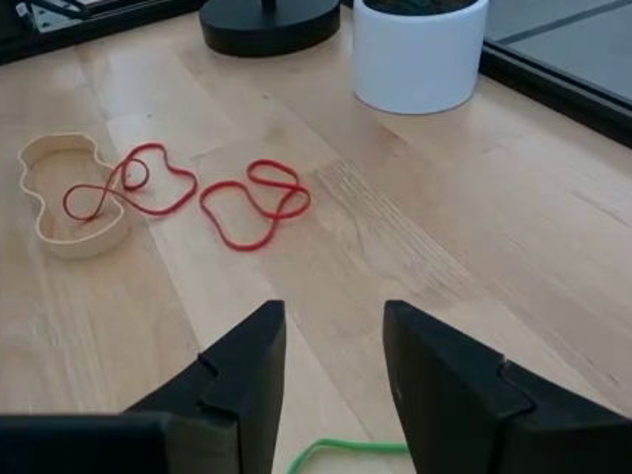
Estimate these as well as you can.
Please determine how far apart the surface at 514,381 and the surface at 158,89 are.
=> 434 millimeters
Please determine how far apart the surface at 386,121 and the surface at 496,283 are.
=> 167 millimeters
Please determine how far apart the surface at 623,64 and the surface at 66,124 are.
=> 2385 millimeters
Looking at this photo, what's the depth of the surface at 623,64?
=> 2104 millimeters
